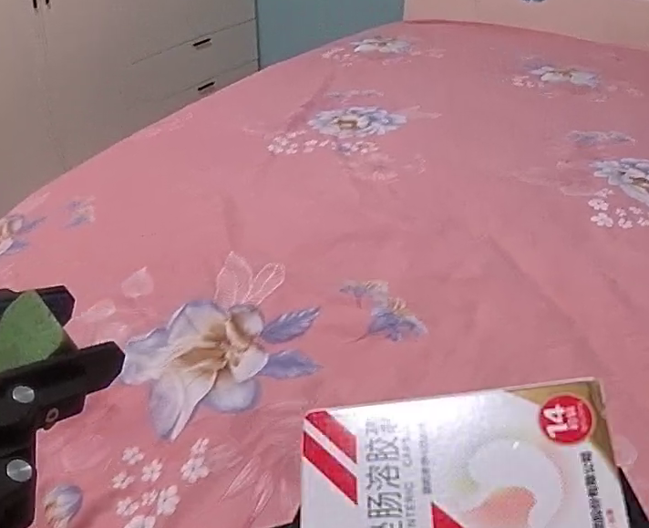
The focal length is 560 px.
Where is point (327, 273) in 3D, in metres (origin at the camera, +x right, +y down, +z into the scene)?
(0.004, 0.011, 0.714)

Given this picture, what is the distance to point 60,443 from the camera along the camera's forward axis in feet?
1.724

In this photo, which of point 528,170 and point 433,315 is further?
point 528,170

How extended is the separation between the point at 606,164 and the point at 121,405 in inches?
35.79

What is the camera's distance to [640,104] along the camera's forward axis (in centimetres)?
126.9

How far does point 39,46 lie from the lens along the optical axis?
1.819 metres

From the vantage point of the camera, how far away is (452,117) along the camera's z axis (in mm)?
1175

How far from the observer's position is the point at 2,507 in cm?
10.9

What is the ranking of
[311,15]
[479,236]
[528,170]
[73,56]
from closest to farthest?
[479,236] < [528,170] < [73,56] < [311,15]

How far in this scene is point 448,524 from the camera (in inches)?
3.02

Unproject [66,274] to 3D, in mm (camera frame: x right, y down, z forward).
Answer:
(-399, 2, 796)

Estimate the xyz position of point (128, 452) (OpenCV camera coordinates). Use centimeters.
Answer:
(-20.3, 17.6, 51.5)

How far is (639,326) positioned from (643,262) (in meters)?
0.153

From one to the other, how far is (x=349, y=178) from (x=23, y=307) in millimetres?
802

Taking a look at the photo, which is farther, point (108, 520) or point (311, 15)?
point (311, 15)

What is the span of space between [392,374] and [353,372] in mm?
41

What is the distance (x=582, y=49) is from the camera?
1.711 metres

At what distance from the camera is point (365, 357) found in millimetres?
588

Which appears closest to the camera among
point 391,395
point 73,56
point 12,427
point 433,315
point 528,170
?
point 12,427

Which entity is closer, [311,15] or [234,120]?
[234,120]

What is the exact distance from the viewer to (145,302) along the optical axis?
28.08 inches

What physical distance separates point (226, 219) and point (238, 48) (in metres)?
2.151

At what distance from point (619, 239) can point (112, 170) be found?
94.4cm
